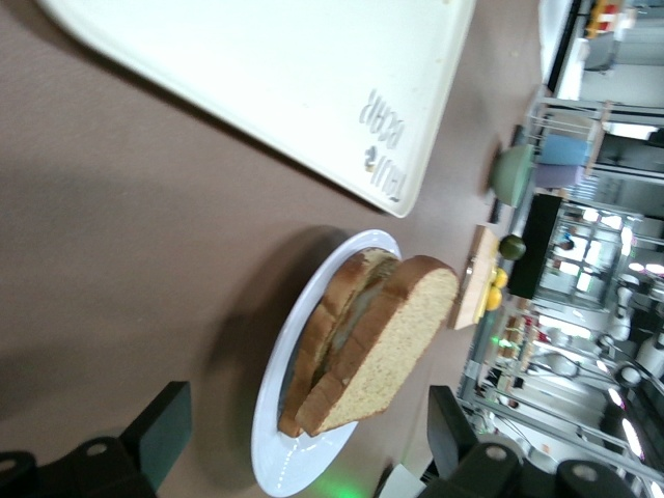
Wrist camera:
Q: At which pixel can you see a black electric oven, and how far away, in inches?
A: not in view
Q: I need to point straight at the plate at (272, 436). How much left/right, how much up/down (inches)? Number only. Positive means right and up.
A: -1.3, -2.8
